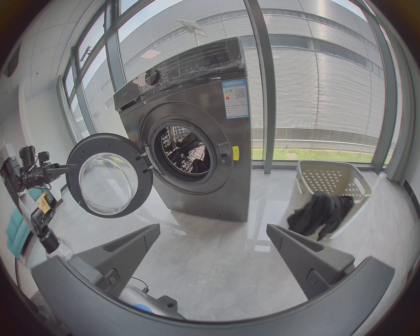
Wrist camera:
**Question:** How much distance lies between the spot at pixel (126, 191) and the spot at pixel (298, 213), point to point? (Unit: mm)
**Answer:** Somewhere around 752 millimeters.

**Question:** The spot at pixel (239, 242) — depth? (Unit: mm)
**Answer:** About 553 millimeters.

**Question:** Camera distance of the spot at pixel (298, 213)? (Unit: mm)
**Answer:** Around 354 millimeters.

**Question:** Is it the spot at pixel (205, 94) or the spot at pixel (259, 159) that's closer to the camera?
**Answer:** Pretty sure it's the spot at pixel (205, 94).

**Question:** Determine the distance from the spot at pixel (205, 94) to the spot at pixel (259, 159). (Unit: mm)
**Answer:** Looks like 951 millimeters.

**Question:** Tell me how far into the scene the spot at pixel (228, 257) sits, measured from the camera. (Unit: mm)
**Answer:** The camera is 492 millimeters from the spot at pixel (228, 257).

